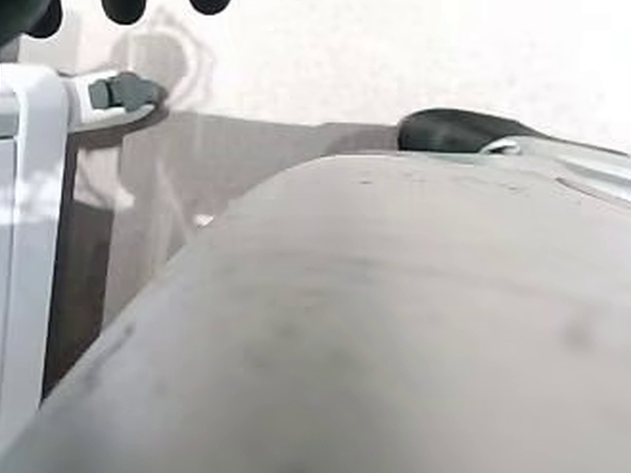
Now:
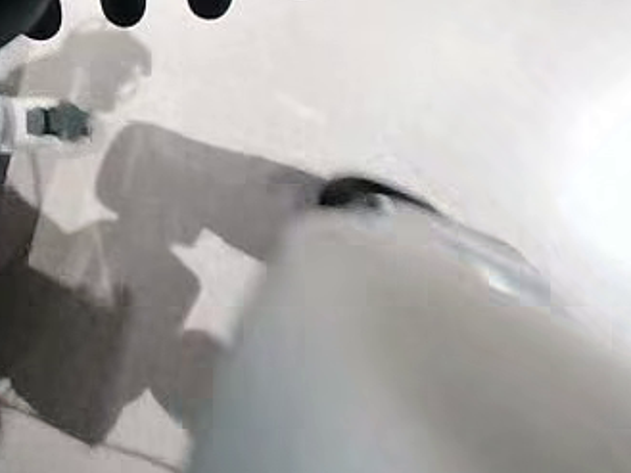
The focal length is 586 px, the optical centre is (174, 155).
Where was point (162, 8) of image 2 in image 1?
out of view
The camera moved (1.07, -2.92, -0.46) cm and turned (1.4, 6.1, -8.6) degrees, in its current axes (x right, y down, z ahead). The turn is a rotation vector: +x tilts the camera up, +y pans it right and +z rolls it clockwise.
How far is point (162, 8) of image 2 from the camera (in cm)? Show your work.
In image 1: out of view, so can't triangulate
Depth by eye ≈ 78.4 cm
